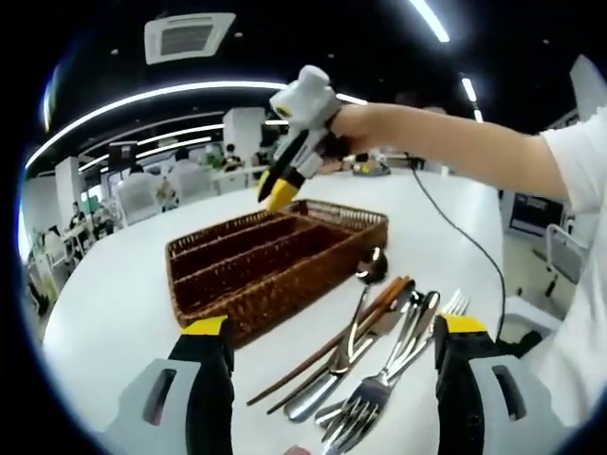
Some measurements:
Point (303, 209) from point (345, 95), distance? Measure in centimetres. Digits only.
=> 387.3
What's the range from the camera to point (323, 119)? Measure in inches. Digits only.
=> 8.8
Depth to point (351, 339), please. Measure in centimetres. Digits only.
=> 16.8
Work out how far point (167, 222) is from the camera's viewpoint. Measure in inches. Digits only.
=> 23.3
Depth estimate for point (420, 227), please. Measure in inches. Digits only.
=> 16.4
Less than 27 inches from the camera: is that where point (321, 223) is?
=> Yes
